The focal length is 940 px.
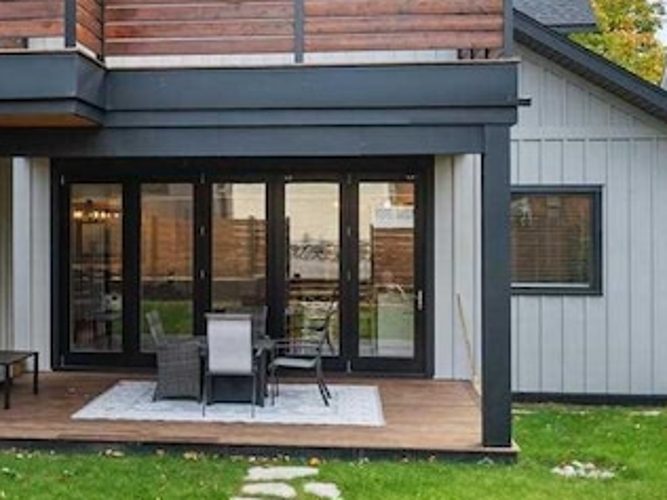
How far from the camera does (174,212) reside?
1033 centimetres

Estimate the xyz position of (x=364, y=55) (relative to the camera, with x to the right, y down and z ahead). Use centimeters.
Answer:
(33, -212, 1033)

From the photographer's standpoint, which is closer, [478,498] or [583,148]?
[478,498]

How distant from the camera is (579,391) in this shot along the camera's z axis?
9916 millimetres

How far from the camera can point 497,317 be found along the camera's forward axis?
692 centimetres

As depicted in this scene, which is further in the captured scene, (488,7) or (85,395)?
(85,395)

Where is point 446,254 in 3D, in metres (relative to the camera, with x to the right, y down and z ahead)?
(1.18, 0.04, 10.25)

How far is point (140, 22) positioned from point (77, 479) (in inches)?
127

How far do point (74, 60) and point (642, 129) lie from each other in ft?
19.6

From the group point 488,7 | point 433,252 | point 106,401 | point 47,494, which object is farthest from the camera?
point 433,252

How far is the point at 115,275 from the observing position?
10.4 m

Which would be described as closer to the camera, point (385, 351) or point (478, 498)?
point (478, 498)

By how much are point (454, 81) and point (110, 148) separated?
2582 millimetres

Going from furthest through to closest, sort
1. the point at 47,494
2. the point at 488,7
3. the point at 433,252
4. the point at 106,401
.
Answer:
the point at 433,252, the point at 106,401, the point at 488,7, the point at 47,494

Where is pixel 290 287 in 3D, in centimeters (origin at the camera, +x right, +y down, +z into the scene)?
(-48, 41, 1037)

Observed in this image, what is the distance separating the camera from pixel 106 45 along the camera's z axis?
22.1ft

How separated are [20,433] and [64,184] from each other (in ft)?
13.1

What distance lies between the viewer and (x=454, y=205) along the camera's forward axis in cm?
1021

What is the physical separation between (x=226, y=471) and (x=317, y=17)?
322 centimetres

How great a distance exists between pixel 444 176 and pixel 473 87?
338 cm

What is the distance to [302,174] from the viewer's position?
33.5 feet

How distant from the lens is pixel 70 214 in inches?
408

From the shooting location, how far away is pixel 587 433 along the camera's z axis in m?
8.17
